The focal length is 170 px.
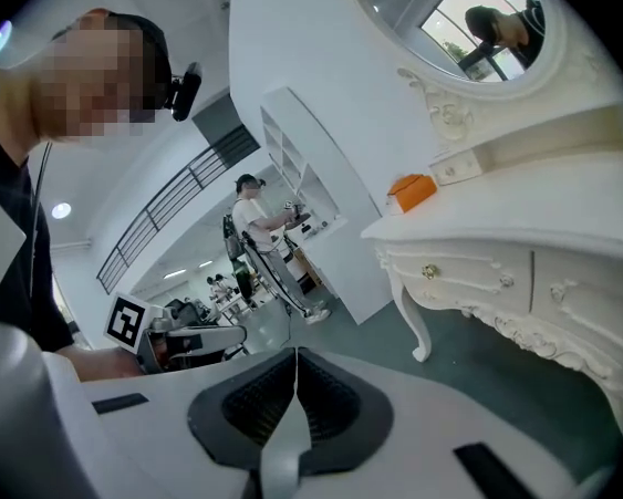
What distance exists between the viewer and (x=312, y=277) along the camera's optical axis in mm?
2543

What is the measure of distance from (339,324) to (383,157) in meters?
1.321

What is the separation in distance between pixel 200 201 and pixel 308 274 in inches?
104.26

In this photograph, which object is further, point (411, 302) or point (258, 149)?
point (258, 149)

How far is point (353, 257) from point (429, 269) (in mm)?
880

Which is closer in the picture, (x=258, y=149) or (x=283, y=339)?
(x=283, y=339)

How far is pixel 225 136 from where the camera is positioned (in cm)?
300.5

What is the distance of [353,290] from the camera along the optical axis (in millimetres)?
1222

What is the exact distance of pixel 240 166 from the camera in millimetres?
3045

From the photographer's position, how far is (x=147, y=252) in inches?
110.75

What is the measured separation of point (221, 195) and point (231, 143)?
1.201 metres

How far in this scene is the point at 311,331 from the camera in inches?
61.11

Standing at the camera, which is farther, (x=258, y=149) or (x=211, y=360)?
(x=258, y=149)

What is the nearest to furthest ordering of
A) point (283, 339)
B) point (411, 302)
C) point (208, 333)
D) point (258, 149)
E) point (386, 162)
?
1. point (208, 333)
2. point (411, 302)
3. point (386, 162)
4. point (283, 339)
5. point (258, 149)

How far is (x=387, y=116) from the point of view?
60.3cm

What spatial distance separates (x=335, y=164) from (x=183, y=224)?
338.9 cm

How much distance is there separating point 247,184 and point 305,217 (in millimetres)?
1226

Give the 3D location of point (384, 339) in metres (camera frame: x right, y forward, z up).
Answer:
(0.497, 0.985, -0.589)

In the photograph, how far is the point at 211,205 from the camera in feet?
9.896

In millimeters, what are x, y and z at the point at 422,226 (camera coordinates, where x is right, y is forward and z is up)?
(241, 332, 53)

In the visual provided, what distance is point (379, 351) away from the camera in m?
0.921

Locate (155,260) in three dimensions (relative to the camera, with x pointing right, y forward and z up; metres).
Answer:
(-3.496, 2.862, -0.191)

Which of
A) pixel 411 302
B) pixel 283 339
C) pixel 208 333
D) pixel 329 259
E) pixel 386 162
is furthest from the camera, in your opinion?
pixel 283 339
